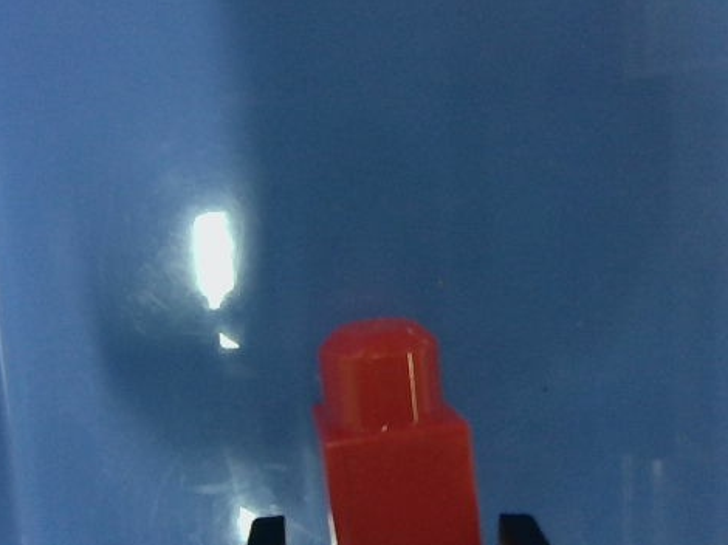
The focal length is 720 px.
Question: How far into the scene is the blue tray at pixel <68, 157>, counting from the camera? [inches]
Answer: 6.7 inches

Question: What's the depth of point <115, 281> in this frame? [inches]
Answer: 7.0 inches

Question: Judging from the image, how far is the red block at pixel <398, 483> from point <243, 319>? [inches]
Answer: 2.3 inches

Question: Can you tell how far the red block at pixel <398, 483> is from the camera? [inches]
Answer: 6.2 inches

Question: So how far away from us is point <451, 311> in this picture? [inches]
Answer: 7.3 inches

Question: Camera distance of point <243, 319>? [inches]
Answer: 7.2 inches

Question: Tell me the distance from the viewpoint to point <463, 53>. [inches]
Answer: 6.9 inches

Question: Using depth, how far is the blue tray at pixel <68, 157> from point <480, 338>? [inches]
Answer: 4.4 inches

